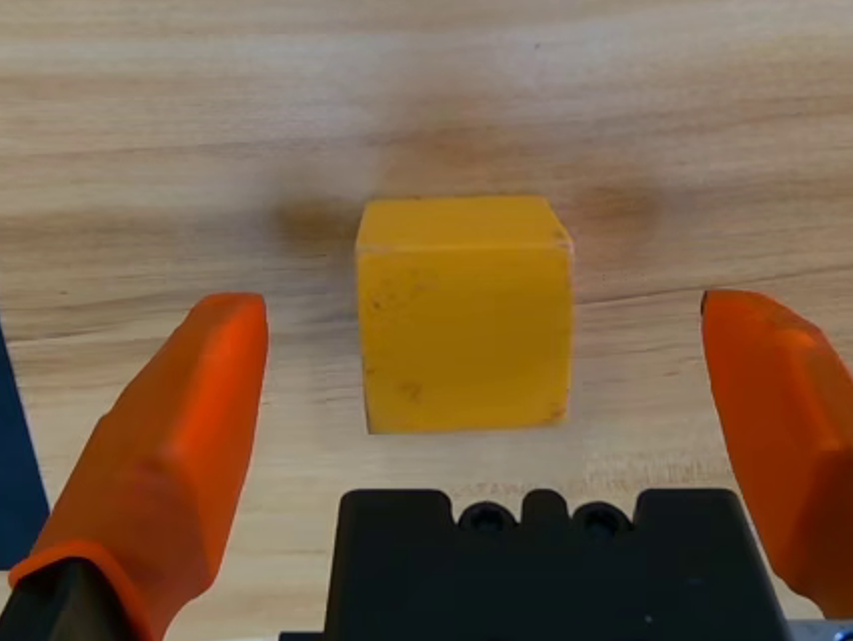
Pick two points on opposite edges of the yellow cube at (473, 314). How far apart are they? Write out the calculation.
Actual span ≈ 3.9 cm
Edges: (359, 314), (571, 314)
Apparent span = 571 - 359 = 212 px
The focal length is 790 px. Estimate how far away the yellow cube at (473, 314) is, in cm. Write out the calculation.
Depth = focal length × actual span / apparent span = 790 × 3.9 / 212 = 14.5 cm
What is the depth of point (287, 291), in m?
0.185
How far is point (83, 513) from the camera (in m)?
0.091
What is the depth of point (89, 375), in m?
0.190
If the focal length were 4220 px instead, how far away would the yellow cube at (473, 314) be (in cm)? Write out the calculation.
Depth = focal length × actual span / apparent span = 4220 × 3.9 / 212 = 77.6 cm
